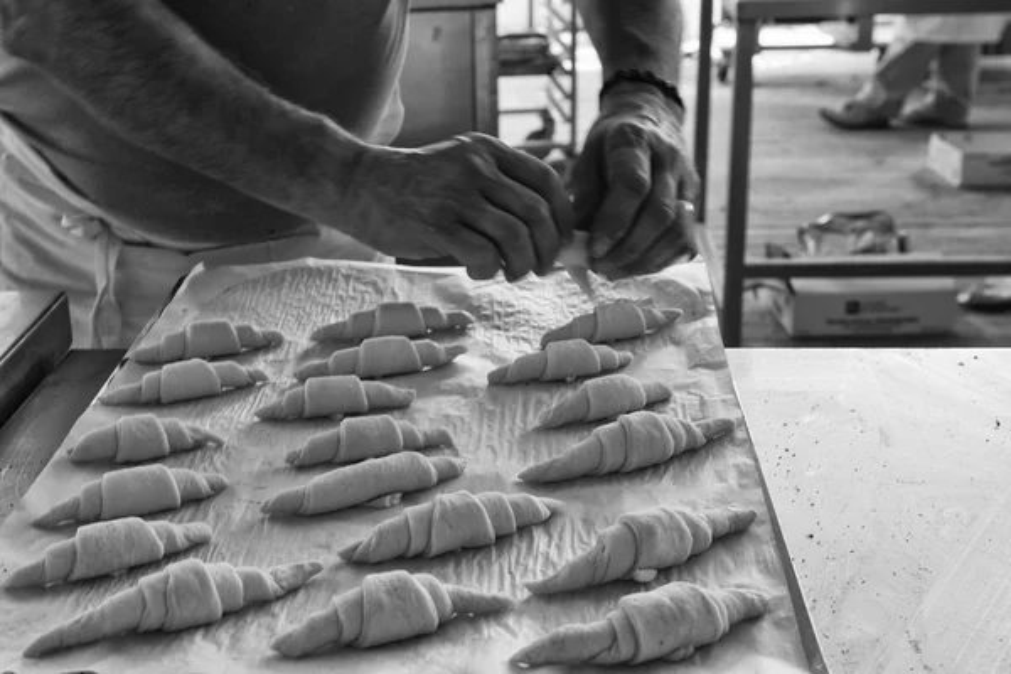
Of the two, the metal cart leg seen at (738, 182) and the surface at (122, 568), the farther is the metal cart leg seen at (738, 182).
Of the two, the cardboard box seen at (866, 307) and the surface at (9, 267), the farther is the cardboard box seen at (866, 307).
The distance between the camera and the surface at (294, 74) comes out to 2.29 m.
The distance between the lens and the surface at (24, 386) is 2.20 m.
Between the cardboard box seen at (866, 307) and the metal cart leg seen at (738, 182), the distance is 0.53 m.
